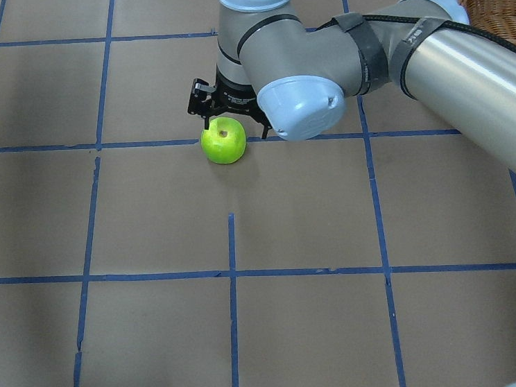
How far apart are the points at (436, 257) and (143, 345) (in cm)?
48.3
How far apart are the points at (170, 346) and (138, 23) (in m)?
0.626
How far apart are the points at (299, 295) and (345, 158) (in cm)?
25.3
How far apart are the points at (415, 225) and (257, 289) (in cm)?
28.3
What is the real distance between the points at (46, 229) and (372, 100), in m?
0.629
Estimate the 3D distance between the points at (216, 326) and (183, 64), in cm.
49.0
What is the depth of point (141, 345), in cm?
74.7
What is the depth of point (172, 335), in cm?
74.9
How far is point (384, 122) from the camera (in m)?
0.879
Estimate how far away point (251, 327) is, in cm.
74.7
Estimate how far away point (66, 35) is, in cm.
100.1
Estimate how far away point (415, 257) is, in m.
0.778
